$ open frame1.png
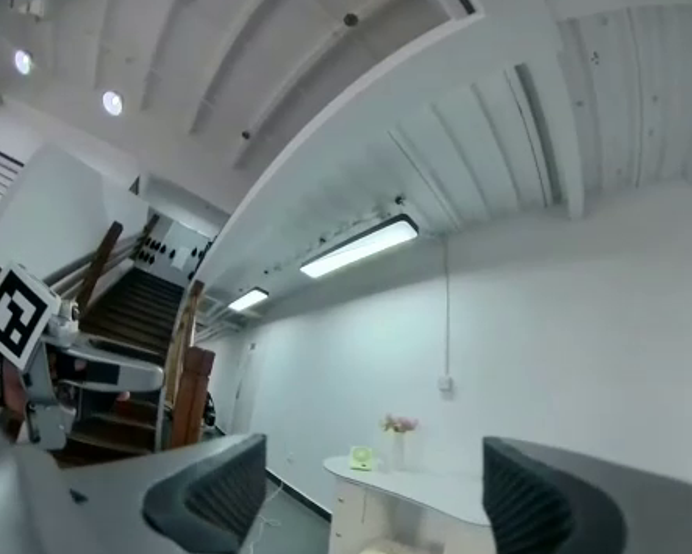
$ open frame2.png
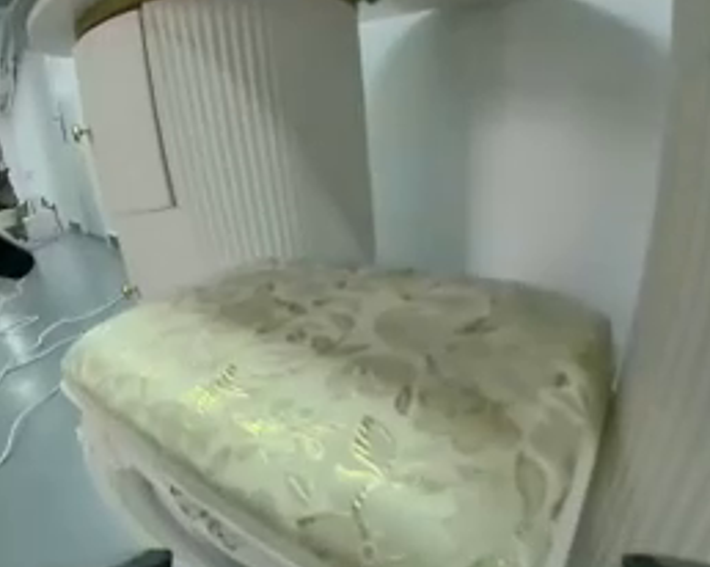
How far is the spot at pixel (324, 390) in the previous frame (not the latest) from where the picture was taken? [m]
~2.23 m.
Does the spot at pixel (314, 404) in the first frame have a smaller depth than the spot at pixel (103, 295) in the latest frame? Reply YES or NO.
NO.
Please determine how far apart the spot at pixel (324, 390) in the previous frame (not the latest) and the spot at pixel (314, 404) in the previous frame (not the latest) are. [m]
~0.20 m.
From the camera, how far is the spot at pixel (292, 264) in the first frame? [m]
~2.95 m.
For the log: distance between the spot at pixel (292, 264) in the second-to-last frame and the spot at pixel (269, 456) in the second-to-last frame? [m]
~2.47 m.
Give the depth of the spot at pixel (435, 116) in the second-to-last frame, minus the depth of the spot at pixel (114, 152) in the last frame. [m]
0.74 m.
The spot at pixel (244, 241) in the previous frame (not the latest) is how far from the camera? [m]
~2.22 m.
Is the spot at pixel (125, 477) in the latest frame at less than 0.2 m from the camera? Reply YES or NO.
NO.
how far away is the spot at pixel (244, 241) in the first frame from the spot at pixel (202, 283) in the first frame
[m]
~1.64 m.
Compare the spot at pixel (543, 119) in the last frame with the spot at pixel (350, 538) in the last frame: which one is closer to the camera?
The spot at pixel (350, 538) in the last frame.
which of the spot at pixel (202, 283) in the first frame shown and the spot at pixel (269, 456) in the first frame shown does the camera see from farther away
The spot at pixel (202, 283) in the first frame shown.
